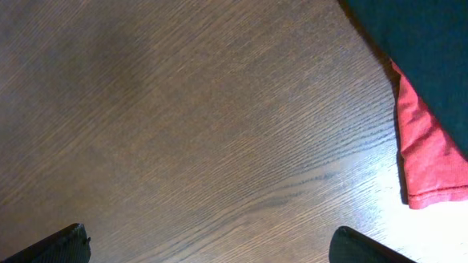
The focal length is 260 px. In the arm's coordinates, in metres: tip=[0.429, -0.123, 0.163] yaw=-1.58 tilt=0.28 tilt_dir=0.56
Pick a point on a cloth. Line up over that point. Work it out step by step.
Cloth: at (417, 29)
Where the gripper would land: (236, 146)
Error right in the image: about 0.140 m
Error up in the image: about 0.102 m
Image right, in the arm's axes = (cos(yaw), sin(yaw)) = (cos(-1.58), sin(-1.58)) = (-0.009, -1.000)
Image up, in the arm's axes = (-sin(yaw), cos(yaw)) = (1.000, -0.009)
Move = error right * image right + error up * image up = 0.140 * (-0.009, -1.000) + 0.102 * (1.000, -0.009) = (0.101, -0.141) m
Target = tip + move = (0.429, -0.123) + (0.101, -0.141) = (0.530, -0.264) m
Length of the move = sqrt(0.101^2 + (-0.141)^2) = 0.173 m
Lined up before the move (within 0.02 m)? 0.173 >= 0.02, so no
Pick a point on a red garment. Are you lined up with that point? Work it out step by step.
Red garment: at (434, 161)
Where the gripper would land: (236, 146)
Error right in the image: about 0.174 m
Error up in the image: about -0.005 m
Image right, in the arm's axes = (cos(yaw), sin(yaw)) = (cos(-1.58), sin(-1.58)) = (-0.009, -1.000)
Image up, in the arm's axes = (-sin(yaw), cos(yaw)) = (1.000, -0.009)
Move = error right * image right + error up * image up = 0.174 * (-0.009, -1.000) + (-0.005) * (1.000, -0.009) = (-0.007, -0.174) m
Target = tip + move = (0.429, -0.123) + (-0.007, -0.174) = (0.422, -0.297) m
Length of the move = sqrt((-0.007)^2 + (-0.174)^2) = 0.174 m
Lined up (within 0.02 m)? 0.174 >= 0.02, so no
